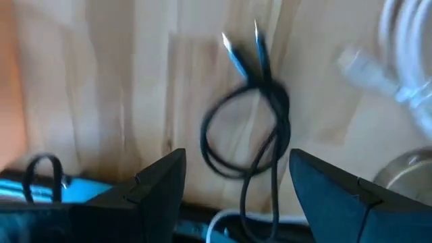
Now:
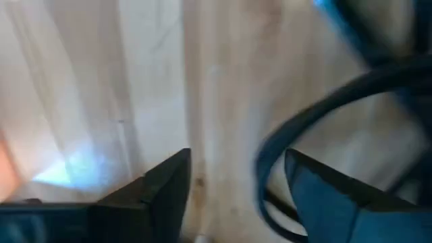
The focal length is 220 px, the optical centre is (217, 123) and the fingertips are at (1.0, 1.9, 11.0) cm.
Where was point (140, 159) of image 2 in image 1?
[131, 127]
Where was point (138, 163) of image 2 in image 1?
[130, 129]
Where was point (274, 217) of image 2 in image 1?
[212, 163]
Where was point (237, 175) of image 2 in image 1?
[191, 138]
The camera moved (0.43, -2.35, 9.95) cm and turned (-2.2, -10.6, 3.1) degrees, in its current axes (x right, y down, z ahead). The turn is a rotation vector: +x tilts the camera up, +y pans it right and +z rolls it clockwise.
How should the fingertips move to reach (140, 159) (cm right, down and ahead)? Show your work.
In image 1: (131, 127)
Lens distortion: small
Corrected for the turn = (131, 127) rotated by (2.2, 10.6, -3.1) degrees = (175, 122)
Parallax in y = 122 − 159 = -37 px
Pixels from centre = 122 − 123 = -1 px
Depth = (focal length × move down − pixels from centre × move ahead) / parallax = (220 × (-2.35) − (-1) × 9.95) / (-37) = (-517 − (-9.95)) / (-37) = -507.05 / (-37) = 13.7 cm
Right of the camera = (x − centre x) × depth / focal length = (140 − 217) × 13.7 / 220 = -4.8 cm
Down from the camera = (y − centre y) × depth / focal length = (159 − 123) × 13.7 / 220 = 2.2 cm
From the fingertips = (right, down, depth) − fingertips = (-4.8, 2.2, 13.7) − (1.0, 1.9, 11.0) = (-5.8, 0.3, 2.7) cm
Between the fingers? no
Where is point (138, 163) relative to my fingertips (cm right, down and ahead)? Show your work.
In image 1: (130, 129)
Lens distortion: small
Corrected for the turn = (130, 129) rotated by (2.2, 10.6, -3.1) degrees = (175, 124)
Parallax in y = 124 − 163 = -39 px
Pixels from centre = 124 − 123 = 1 px
Depth = (focal length × move down − pixels from centre × move ahead) / parallax = (220 × (-2.35) − 1 × 9.95) / (-39) = (-517 − 9.95) / (-39) = -526.95 / (-39) = 13.5 cm
Right of the camera = (x − centre x) × depth / focal length = (138 − 217) × 13.5 / 220 = -4.8 cm
Down from the camera = (y − centre y) × depth / focal length = (163 − 123) × 13.5 / 220 = 2.5 cm
From the fingertips = (right, down, depth) − fingertips = (-4.8, 2.5, 13.5) − (1.0, 1.9, 11.0) = (-5.8, 0.6, 2.5) cm
Between the fingers? no
